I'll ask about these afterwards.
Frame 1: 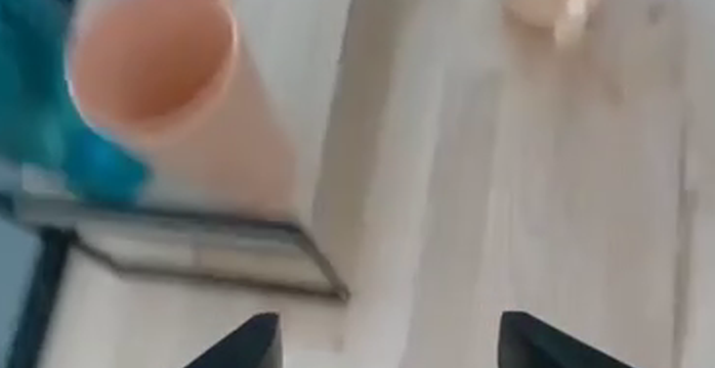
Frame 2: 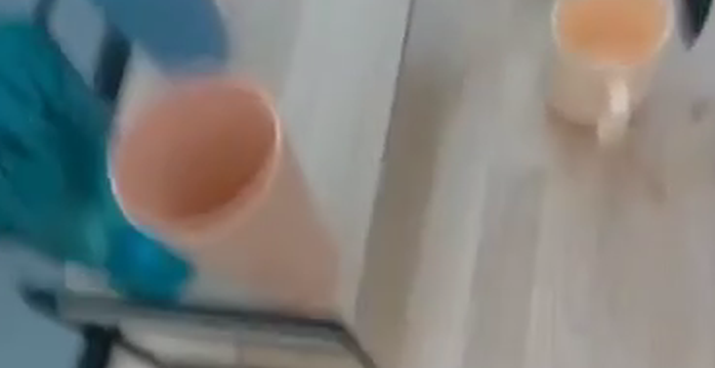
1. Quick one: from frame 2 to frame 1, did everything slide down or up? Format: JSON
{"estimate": "up"}
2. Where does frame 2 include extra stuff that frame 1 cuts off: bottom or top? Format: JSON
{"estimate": "top"}
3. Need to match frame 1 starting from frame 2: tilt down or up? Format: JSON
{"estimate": "down"}
